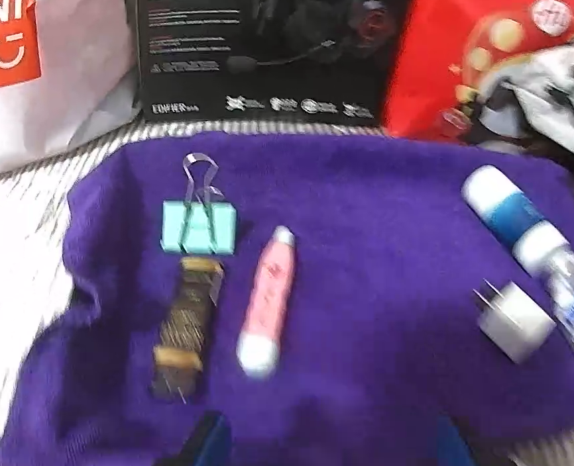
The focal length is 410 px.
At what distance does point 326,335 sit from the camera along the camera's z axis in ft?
0.644

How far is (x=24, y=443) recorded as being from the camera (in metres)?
0.113

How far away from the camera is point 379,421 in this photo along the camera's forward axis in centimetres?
16.5

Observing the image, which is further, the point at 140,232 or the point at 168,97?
the point at 168,97

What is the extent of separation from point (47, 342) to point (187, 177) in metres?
0.143

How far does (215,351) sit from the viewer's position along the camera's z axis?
18.6 cm

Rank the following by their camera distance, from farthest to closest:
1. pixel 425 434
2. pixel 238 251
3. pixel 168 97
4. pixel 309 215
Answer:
1. pixel 168 97
2. pixel 309 215
3. pixel 238 251
4. pixel 425 434

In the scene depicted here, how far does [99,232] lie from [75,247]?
0.017 meters

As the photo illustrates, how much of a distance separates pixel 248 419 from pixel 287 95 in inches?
10.33

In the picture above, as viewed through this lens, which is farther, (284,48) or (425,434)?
(284,48)

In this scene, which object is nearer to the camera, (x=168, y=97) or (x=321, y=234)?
(x=321, y=234)

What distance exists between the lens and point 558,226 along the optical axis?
0.263 metres

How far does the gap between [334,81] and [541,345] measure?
0.256 m

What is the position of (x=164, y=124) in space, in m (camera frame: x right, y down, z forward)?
(-0.109, -0.099, 0.343)

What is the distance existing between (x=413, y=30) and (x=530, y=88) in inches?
4.06

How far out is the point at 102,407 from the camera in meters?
0.150

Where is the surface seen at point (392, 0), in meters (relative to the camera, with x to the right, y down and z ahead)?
(0.074, -0.186, 0.275)

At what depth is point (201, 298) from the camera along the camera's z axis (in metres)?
0.197

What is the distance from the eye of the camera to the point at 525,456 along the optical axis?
0.154 metres

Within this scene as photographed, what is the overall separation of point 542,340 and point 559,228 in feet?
0.360

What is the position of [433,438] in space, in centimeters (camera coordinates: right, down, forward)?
(6.6, 9.2, 15.8)

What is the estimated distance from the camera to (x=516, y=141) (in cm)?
34.1

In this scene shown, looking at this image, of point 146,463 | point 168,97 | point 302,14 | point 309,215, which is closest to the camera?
point 146,463
